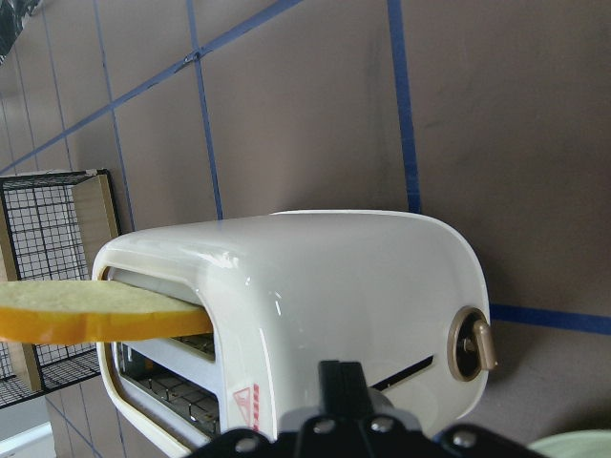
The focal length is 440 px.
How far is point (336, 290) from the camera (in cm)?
18.8
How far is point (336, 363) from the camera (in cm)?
15.5
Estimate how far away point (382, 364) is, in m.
0.192
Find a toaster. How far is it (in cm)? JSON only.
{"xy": [380, 290], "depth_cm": 20.2}
